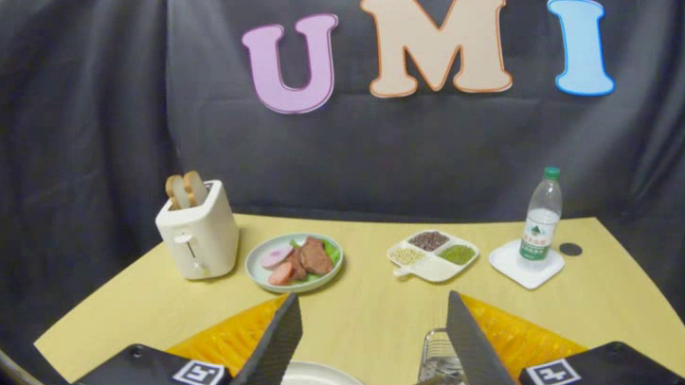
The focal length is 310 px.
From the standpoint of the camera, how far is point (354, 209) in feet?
2.864

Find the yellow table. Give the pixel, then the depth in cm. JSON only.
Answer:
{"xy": [378, 297], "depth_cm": 52.3}

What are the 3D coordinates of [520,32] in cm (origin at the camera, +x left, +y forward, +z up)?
(-39.0, 52.4, 41.4)

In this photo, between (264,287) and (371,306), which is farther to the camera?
(264,287)

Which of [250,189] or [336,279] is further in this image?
[250,189]

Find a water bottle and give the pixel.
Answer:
(543, 218)

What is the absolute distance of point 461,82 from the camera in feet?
2.059

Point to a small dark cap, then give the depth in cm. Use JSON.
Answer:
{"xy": [569, 251], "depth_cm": 51.0}

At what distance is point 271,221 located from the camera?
868 mm

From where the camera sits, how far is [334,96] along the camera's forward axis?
0.738m

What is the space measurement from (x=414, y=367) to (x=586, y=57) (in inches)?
31.59

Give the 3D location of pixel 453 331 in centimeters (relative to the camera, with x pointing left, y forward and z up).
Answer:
(-5.0, 12.6, -7.7)

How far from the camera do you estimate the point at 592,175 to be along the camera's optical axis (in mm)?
599

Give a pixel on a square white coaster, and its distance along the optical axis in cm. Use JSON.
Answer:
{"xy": [525, 265], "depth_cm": 50.5}

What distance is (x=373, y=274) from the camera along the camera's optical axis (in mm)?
588

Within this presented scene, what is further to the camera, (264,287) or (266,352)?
(264,287)

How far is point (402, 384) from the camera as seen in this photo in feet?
1.100

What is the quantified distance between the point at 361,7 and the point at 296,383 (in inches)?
33.63

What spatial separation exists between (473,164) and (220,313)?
0.677 m

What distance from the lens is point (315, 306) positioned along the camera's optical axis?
1.701 feet

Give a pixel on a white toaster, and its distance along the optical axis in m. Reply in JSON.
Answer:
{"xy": [197, 236], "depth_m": 0.569}

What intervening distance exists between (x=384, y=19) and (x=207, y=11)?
1.828 feet
